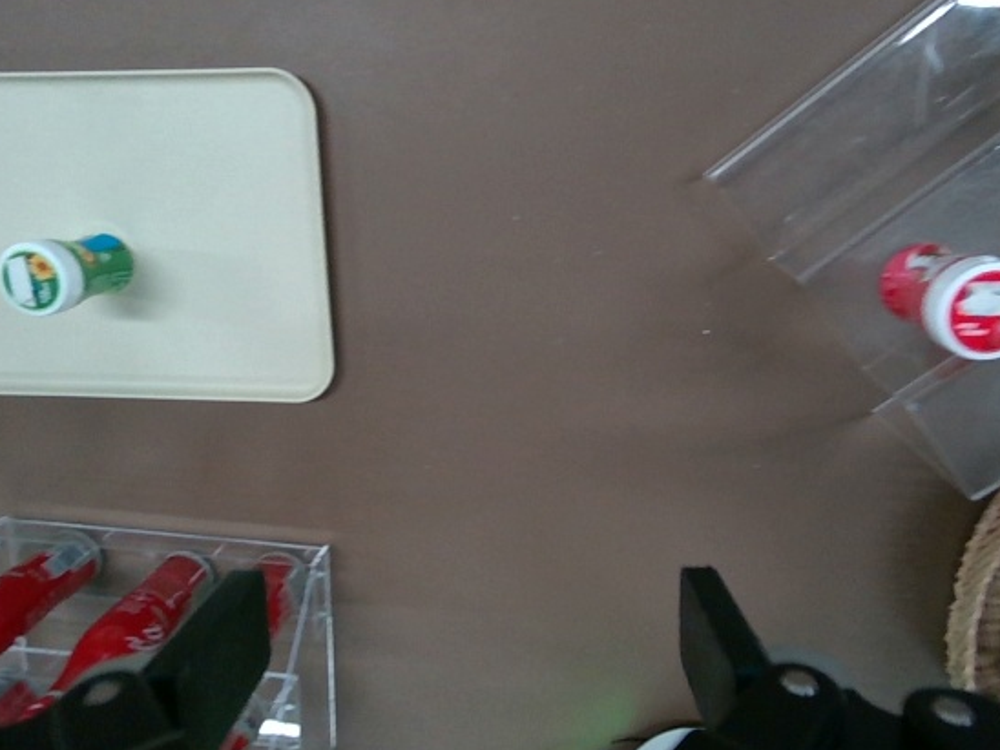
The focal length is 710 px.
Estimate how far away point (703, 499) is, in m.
0.597
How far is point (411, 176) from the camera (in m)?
0.548
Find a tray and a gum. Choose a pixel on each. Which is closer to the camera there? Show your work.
Tray: at (205, 165), depth ≈ 55.7 cm
Gum: at (59, 270), depth ≈ 50.3 cm
Depths: 50.3 < 55.7
Closer: gum
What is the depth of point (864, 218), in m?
0.529
